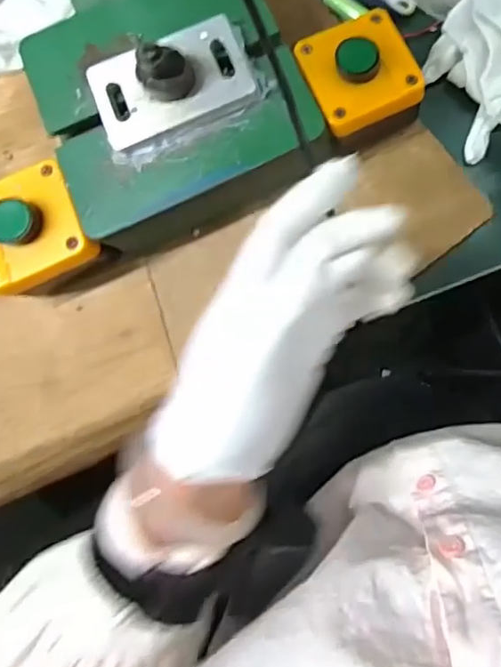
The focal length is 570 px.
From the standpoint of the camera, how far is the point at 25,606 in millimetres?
353

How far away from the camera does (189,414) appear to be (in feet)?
0.88

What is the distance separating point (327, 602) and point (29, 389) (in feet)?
0.81

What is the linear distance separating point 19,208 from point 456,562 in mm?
307

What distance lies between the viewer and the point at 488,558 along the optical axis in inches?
10.89

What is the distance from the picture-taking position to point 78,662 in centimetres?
33.5

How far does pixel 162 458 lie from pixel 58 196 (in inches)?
7.53

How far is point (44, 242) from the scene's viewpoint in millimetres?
383

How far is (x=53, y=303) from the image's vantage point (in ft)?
1.42

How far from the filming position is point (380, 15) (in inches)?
13.13

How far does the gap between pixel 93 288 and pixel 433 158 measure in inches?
9.96

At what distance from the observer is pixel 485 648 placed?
24.6cm

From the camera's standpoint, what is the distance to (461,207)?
0.37 m

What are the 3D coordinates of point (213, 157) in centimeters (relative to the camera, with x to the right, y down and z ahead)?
(-2.2, -11.4, 35.6)

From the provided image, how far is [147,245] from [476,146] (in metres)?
0.24

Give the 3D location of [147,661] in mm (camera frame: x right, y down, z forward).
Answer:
(-42, 146, 338)

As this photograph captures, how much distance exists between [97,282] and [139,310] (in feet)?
0.11

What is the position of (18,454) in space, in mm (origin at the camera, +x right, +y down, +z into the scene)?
(-142, 65, 440)
